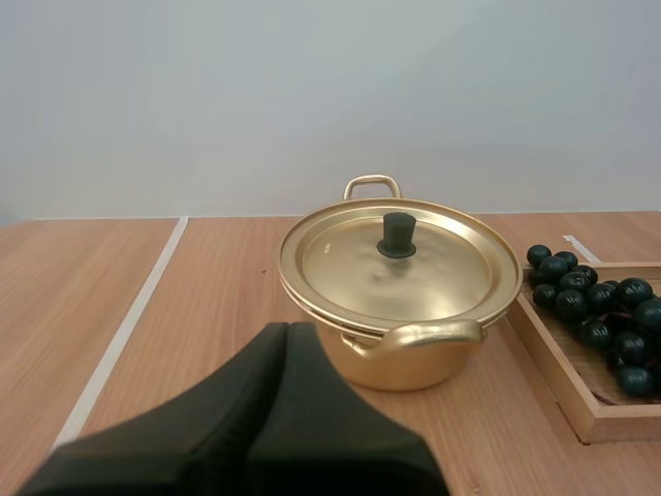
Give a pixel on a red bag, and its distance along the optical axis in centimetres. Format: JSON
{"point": null, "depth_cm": null}
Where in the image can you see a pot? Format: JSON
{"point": [413, 366]}
